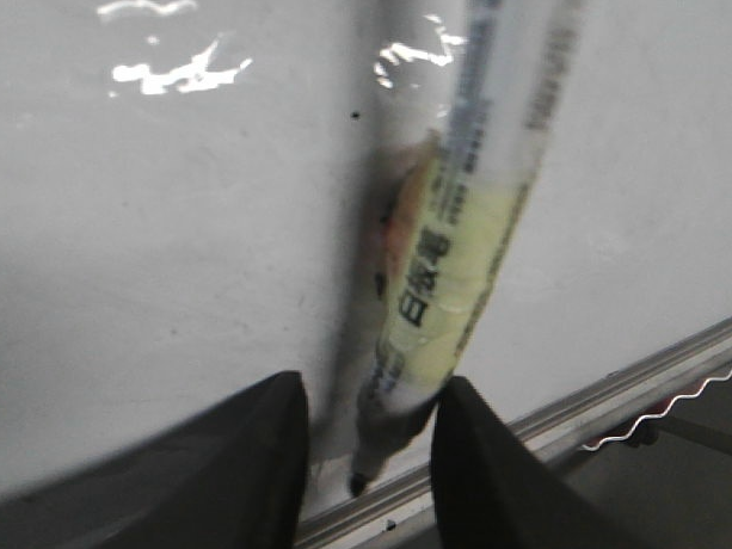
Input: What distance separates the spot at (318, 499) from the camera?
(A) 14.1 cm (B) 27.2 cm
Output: A
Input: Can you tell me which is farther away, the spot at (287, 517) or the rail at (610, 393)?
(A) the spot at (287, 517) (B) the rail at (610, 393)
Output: B
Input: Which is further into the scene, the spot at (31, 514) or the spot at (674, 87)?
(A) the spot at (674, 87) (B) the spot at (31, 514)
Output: A
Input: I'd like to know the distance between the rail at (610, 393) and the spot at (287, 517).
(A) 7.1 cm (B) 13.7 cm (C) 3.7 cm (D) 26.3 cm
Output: B
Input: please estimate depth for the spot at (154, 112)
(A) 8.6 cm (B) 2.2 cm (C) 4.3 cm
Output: A
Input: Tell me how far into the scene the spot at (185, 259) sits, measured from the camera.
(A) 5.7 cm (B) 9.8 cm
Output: B
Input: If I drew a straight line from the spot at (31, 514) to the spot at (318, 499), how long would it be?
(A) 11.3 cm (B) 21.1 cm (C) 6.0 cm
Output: C
